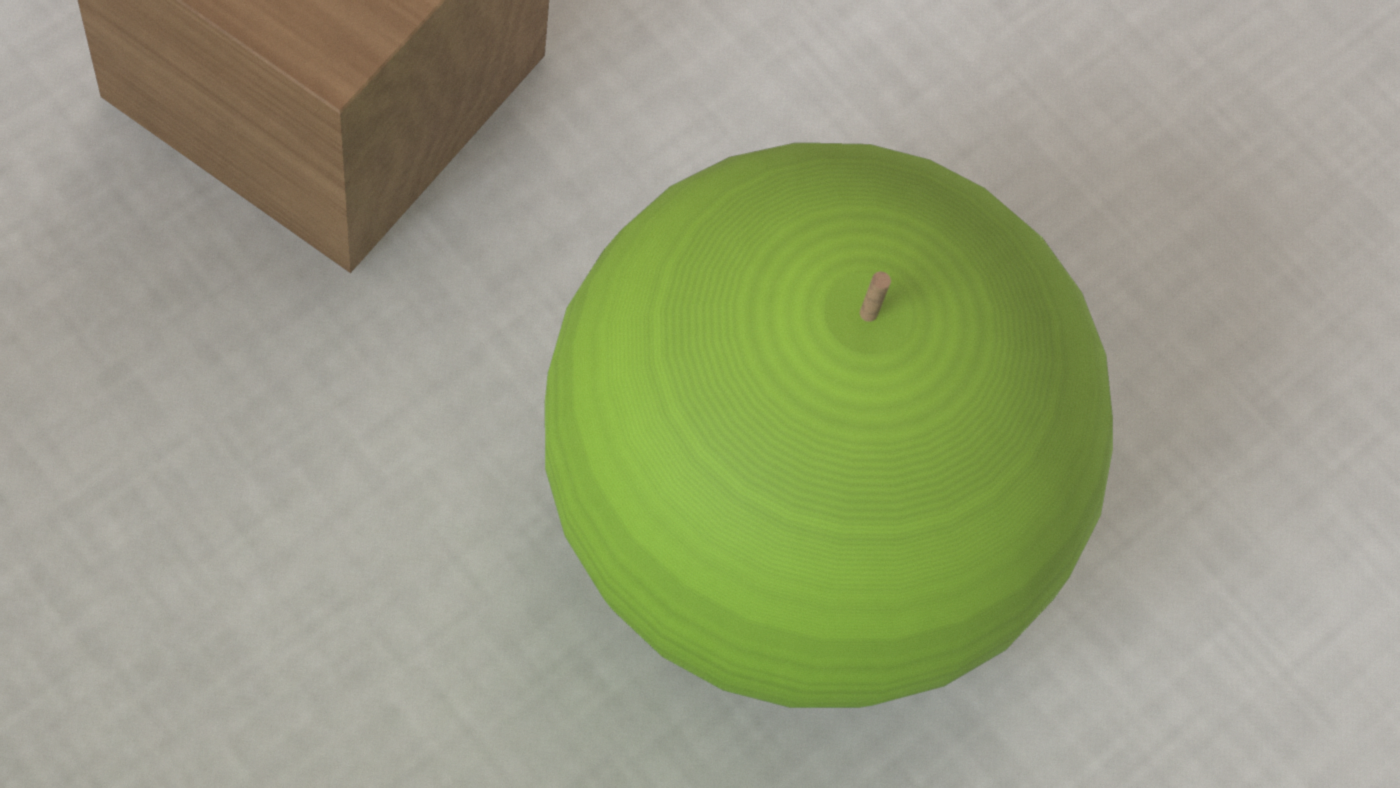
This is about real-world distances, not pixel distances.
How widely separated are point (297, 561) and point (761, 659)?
8.8 cm

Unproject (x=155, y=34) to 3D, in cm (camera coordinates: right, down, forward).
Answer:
(-8.5, -5.6, 38.7)

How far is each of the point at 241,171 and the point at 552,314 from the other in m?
0.06

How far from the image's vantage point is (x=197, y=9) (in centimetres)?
37.1

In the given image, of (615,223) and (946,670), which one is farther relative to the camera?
(615,223)

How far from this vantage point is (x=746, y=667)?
349mm

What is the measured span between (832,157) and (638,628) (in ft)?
0.24

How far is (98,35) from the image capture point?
1.320ft

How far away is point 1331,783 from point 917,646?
0.304 feet

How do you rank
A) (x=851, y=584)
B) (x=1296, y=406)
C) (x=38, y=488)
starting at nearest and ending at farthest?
(x=851, y=584), (x=38, y=488), (x=1296, y=406)

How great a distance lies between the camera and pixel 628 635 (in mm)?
396

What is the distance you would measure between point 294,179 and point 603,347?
7.8 cm

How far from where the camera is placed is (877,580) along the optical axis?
335 mm

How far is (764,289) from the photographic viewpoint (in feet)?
1.11

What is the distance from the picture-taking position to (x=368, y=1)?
37.4 cm

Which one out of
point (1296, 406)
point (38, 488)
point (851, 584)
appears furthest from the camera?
point (1296, 406)

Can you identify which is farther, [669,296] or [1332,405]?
[1332,405]

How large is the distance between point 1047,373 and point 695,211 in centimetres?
5.4

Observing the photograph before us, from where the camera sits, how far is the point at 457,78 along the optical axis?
403mm

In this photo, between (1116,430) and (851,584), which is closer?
(851,584)

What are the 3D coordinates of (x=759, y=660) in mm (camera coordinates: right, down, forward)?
(8, 37, 347)

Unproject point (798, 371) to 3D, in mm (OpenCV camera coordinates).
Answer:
(13, -3, 332)

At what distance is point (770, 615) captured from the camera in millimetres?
339
